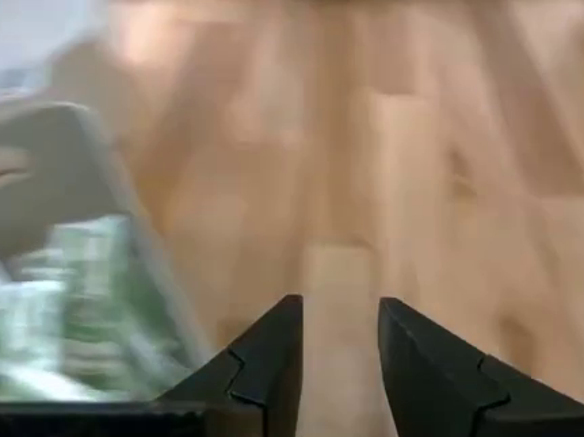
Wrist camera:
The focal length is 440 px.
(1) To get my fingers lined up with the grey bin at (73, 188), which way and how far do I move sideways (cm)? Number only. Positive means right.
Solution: -13.6
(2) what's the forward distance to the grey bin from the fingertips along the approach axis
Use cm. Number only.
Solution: 13.5
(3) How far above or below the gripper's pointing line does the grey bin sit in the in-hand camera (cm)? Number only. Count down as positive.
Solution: -0.5
